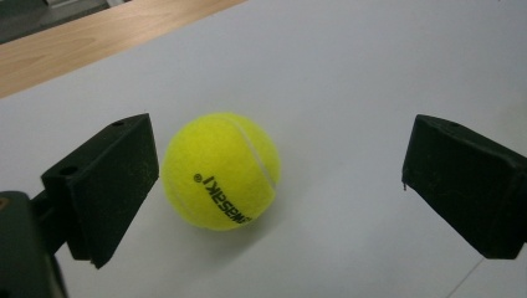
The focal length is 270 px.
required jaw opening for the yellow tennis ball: 62 millimetres
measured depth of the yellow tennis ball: 126 millimetres
